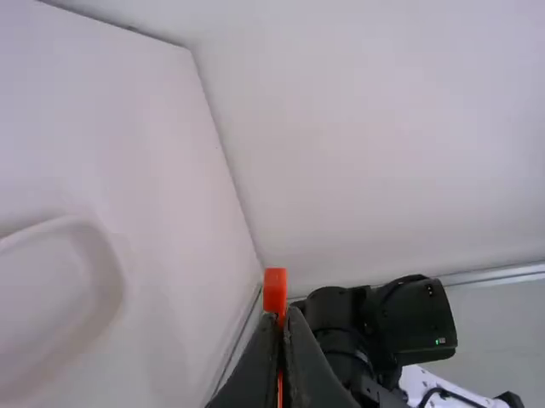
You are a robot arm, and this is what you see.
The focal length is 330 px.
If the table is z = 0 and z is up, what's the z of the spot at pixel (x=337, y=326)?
0.309 m.
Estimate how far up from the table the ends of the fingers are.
0.324 m.
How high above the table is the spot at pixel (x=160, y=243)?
0.000 m.
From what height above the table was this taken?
0.355 m.
